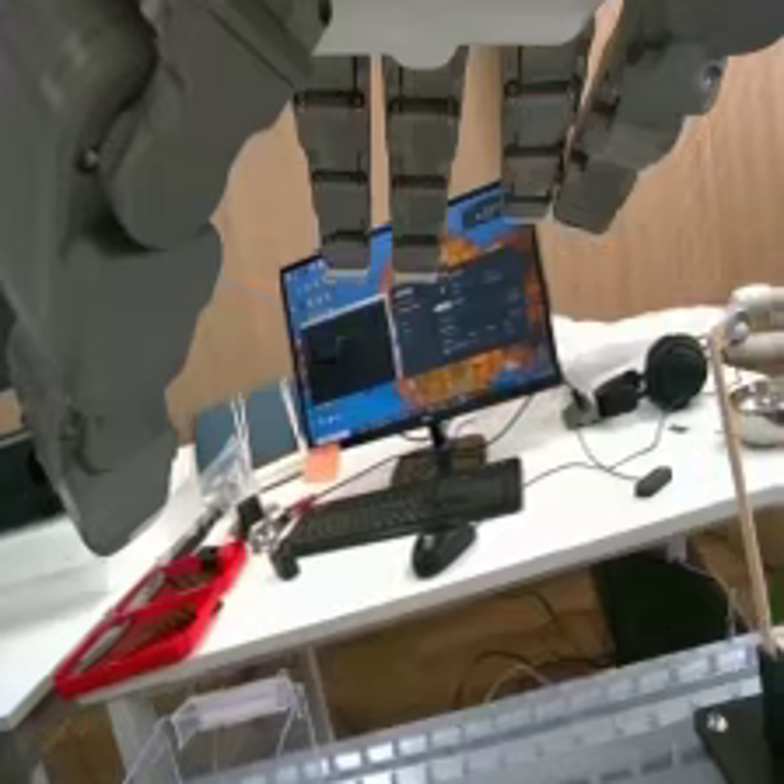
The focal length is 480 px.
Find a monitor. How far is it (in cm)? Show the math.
Location: (372, 358)
Edges: (295, 356), (545, 279)
Apparent size = sqrt((545 - 295)**2 + (356 - 279)**2) = 262 px
Physical size ~ 53.7 cm
Depth = focal length * physical size / apparent size = 480 * 53.7 / 262 = 98.4 cm
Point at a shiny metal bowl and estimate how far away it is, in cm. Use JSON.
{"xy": [757, 404], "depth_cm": 68.0}
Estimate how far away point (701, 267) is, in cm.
240.4
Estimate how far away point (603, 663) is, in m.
1.469
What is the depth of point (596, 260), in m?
2.400
